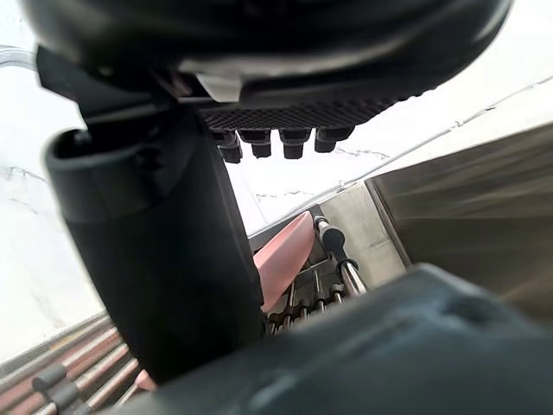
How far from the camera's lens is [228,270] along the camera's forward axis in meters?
0.064

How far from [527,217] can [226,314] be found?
0.225 metres

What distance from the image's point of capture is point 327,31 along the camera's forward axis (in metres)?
0.043

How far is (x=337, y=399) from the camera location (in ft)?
0.141

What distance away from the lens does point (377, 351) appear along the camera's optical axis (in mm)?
48

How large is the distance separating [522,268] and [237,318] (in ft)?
0.748

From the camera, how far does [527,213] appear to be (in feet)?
0.601

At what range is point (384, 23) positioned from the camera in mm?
43

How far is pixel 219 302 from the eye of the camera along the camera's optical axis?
6.3 cm

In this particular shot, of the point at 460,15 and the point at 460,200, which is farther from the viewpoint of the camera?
the point at 460,200

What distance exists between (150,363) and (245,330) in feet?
0.078

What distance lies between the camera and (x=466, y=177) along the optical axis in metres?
0.160

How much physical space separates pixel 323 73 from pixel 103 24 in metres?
0.038

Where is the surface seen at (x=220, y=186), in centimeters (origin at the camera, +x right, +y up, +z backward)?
(-1.4, 0.6, -6.0)

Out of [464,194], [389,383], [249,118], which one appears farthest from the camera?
[464,194]

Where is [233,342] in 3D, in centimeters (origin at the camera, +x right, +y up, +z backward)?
(-1.2, -3.4, -6.8)

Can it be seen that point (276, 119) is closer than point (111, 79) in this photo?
No

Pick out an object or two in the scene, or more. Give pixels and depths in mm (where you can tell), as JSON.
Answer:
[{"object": "dark rounded bulk", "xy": [416, 345], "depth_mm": 47}, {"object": "plate", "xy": [286, 250]}]
